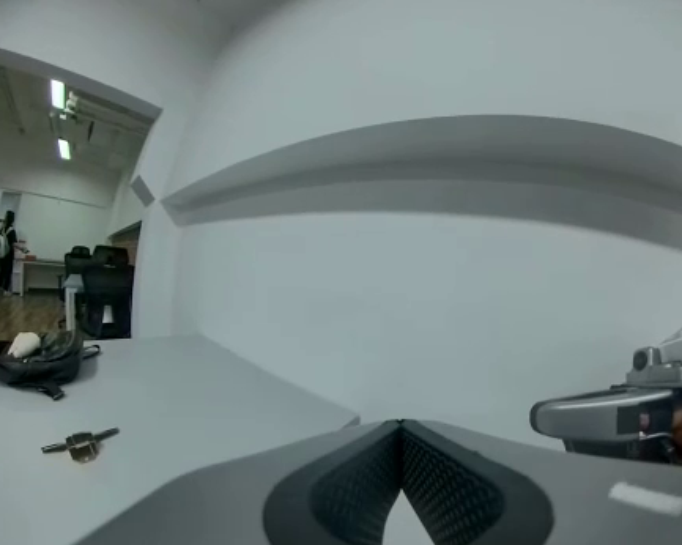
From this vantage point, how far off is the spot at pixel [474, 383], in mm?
456 mm

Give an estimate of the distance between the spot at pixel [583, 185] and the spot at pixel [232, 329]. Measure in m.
1.328 m

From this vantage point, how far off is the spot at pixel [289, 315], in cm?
83.1 cm

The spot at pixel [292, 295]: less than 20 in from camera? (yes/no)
no

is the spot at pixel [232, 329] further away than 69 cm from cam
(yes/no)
yes

